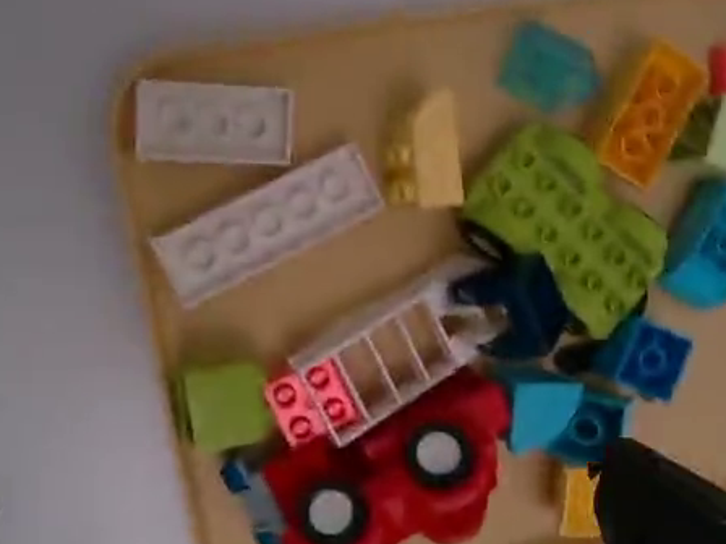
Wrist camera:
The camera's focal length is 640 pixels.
the orange block at (650, 110) camera distance = 295 mm
jaw alignment to the orange block at (650, 110) = right 169 mm and up 0 mm
